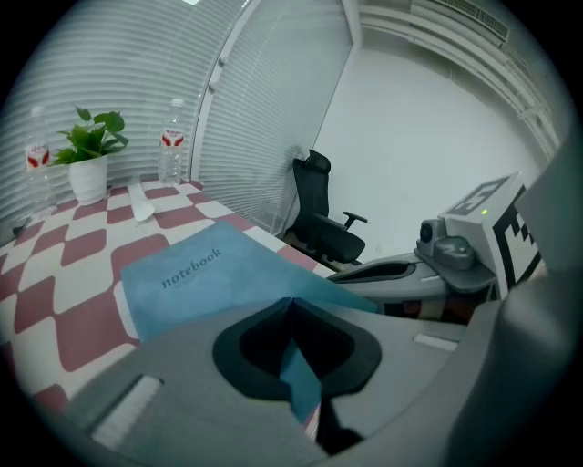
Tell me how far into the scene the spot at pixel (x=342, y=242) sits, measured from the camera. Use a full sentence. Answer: Looking through the camera, the spot at pixel (x=342, y=242) is about 1.07 m away.
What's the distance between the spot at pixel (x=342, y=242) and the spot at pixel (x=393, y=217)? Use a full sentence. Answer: The 3D distance between the spot at pixel (x=342, y=242) and the spot at pixel (x=393, y=217) comes to 0.78 m.
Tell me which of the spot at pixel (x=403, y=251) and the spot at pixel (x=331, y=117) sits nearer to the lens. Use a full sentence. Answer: Out of the spot at pixel (x=403, y=251) and the spot at pixel (x=331, y=117), closest to the camera is the spot at pixel (x=331, y=117).
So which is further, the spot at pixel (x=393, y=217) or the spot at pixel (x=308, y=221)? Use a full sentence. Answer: Of the spot at pixel (x=393, y=217) and the spot at pixel (x=308, y=221), the more distant from the viewpoint is the spot at pixel (x=393, y=217).
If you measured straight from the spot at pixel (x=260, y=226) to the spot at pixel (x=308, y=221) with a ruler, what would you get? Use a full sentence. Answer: The estimated distance from the spot at pixel (x=308, y=221) to the spot at pixel (x=260, y=226) is 0.42 m.
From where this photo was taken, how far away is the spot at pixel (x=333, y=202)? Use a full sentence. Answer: The range from the camera to the spot at pixel (x=333, y=202) is 1.50 m.
